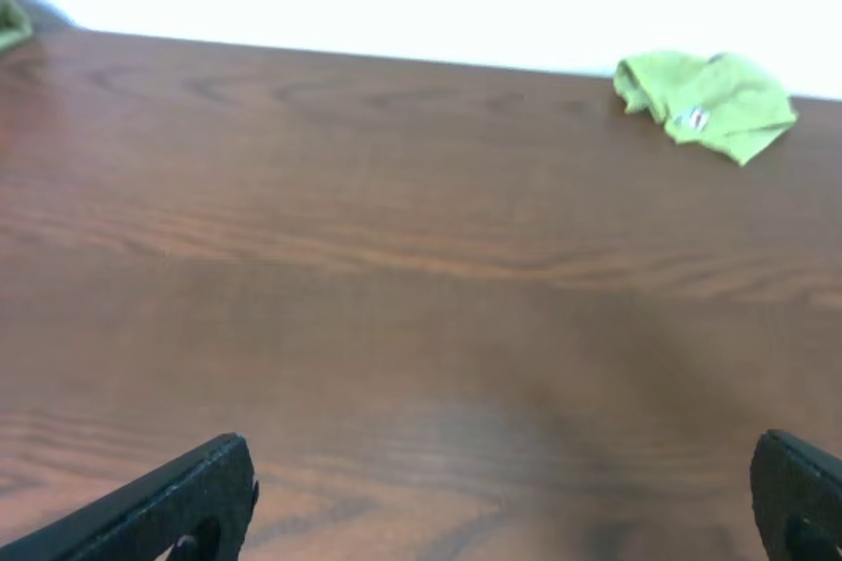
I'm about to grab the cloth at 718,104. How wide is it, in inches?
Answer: about 3.8 in
